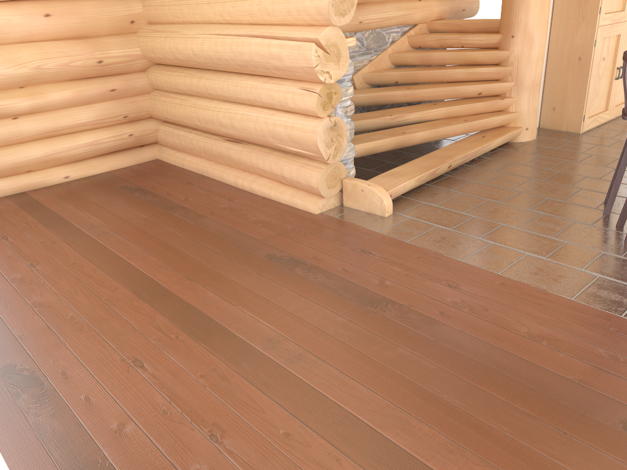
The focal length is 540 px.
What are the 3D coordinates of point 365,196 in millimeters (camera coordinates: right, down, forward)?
(475, -357, 4981)

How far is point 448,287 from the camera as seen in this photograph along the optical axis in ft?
12.2

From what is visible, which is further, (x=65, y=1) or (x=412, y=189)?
(x=65, y=1)

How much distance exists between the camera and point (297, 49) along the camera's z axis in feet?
14.9

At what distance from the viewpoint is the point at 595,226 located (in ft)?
14.7

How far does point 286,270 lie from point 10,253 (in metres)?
2.44

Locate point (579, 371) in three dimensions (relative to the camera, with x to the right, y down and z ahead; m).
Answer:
(1.39, 0.72, 2.85)

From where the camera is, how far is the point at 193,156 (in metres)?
6.61

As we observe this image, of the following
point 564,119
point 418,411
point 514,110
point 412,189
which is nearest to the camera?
point 418,411

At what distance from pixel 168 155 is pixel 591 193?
16.0 feet

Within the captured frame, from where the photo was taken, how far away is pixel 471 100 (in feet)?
22.0

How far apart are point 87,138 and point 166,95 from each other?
107 cm

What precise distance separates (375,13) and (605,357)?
16.3 ft

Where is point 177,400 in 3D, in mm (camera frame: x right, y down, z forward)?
(-705, 857, 2809)

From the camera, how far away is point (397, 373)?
292cm

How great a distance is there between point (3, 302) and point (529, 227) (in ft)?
13.4

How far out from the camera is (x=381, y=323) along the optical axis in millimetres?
3354

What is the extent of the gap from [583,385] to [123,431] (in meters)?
2.29

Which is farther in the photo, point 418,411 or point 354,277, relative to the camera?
point 354,277

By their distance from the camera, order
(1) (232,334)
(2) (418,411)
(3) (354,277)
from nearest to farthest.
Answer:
(2) (418,411), (1) (232,334), (3) (354,277)

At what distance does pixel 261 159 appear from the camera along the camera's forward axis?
5.54m

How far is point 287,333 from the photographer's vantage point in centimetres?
330

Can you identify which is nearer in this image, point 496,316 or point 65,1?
point 496,316
